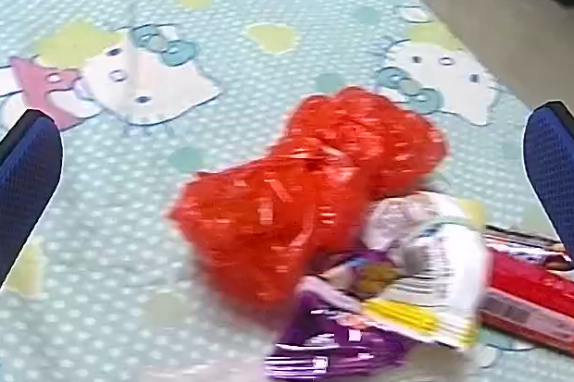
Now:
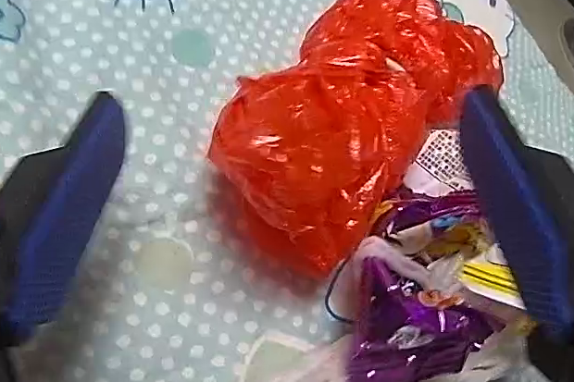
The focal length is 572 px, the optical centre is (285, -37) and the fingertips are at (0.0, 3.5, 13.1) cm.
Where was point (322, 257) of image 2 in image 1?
[267, 296]
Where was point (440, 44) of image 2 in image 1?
[378, 130]
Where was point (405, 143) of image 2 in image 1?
[343, 210]
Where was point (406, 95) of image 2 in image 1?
[339, 174]
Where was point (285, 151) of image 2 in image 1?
[225, 223]
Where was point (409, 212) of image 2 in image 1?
[350, 260]
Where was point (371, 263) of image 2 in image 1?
[304, 295]
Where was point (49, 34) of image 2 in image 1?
[77, 161]
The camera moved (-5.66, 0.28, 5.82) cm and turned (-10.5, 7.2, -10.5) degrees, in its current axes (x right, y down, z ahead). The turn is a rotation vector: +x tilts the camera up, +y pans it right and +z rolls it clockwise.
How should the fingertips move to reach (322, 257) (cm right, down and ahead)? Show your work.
Match in image 1: (267, 296)
Lens distortion: too large to triangulate
Estimated depth: about 13.0 cm
Right of the camera: about 0.9 cm
Down from the camera: about 7.4 cm
From the fingertips = (right, down, depth) - fingertips = (0.9, 7.4, 13.0) - (0.0, 3.5, 13.1) = (0.9, 3.9, -0.1) cm
Is that point where the fingertips would close? no
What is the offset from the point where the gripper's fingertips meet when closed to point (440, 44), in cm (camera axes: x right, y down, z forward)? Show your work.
Match in image 1: (378, 130)
Lens distortion: small
With the camera's turn undone = (378, 130) rotated by (10.5, -7.2, 10.5) degrees = (282, 27)
Parallax in x = 282 - 440 = -158 px
Pixels from centre = 282 - 285 = -3 px
Depth = (focal length * move right - pixels from centre * move ahead) / parallax = (572 * (-5.66) - (-3) * 5.82) / (-158) = (-3237.52 - (-17.46)) / (-158) = -3220.06 / (-158) = 20.4 cm
Right of the camera: about 5.7 cm
Down from the camera: about 3.0 cm
From the fingertips = (right, down, depth) - fingertips = (5.7, 3.0, 20.4) - (0.0, 3.5, 13.1) = (5.7, -0.5, 7.3) cm
Is that point where the fingertips would close? no
